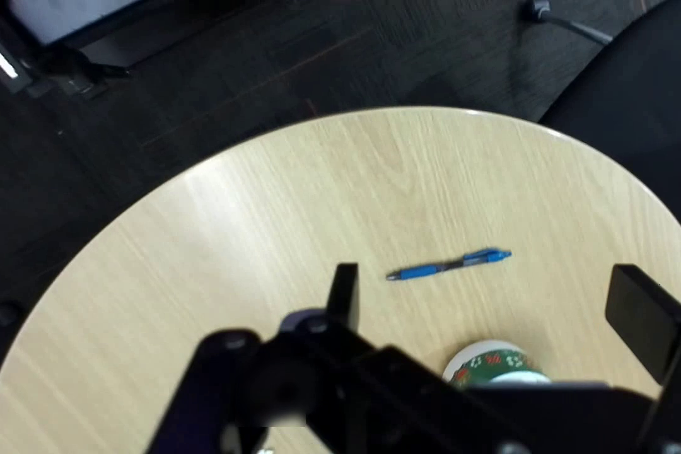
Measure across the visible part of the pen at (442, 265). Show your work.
True span ≈ 14.0 cm
Edge pixels: (386, 277), (509, 251)
Span in pixels = √((509 − 386)² + (277 − 251)²) = 126 px
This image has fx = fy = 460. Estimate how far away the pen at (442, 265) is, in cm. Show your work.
Distance from the camera = focal length × true span / span in pixels = 460 × 14.0 / 126 = 51.1 cm
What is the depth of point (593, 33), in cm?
113.1
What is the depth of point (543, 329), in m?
0.572
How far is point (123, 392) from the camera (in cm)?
47.5
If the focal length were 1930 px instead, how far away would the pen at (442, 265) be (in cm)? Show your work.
Distance from the camera = focal length × true span / span in pixels = 1930 × 14.0 / 126 = 214.4 cm
